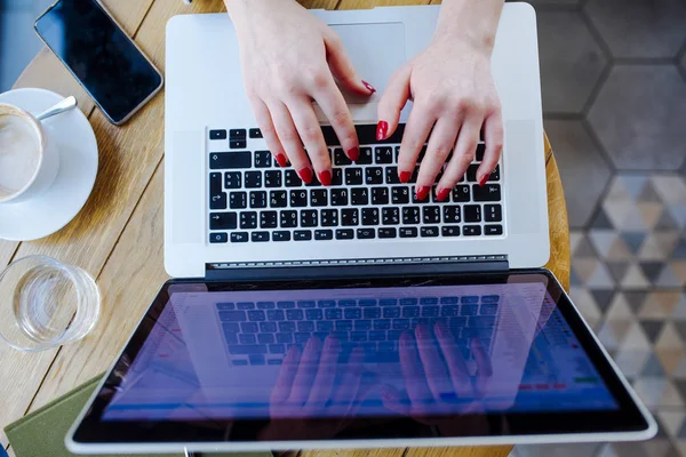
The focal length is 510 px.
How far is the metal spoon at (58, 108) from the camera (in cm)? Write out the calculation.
Opposite edges: (36, 119), (76, 99)
Physical size across the view ≈ 4.9 cm
Size in the image = √((76 − 36)² + (119 − 99)²) = 45 px
Depth = focal length × physical size ÷ size in the image = 510 × 4.9 ÷ 45 = 55.5 cm
